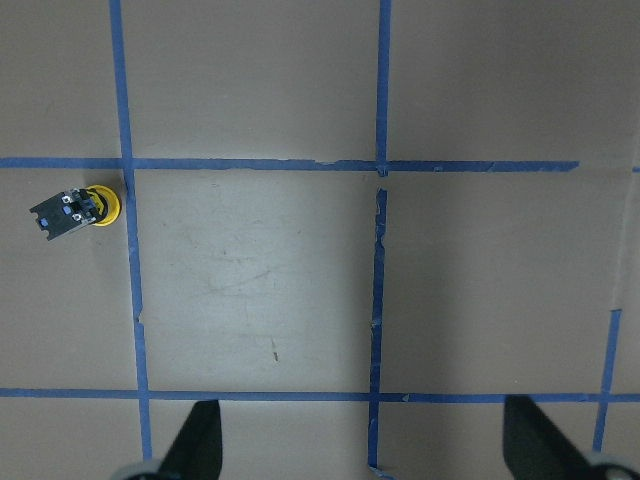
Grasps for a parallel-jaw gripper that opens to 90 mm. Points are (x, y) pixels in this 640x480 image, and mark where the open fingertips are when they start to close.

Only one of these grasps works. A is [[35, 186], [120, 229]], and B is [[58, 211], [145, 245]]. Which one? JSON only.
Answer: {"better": "A", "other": "finger_hits_object"}

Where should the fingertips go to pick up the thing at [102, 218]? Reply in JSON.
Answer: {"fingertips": [[61, 187], [91, 235]]}

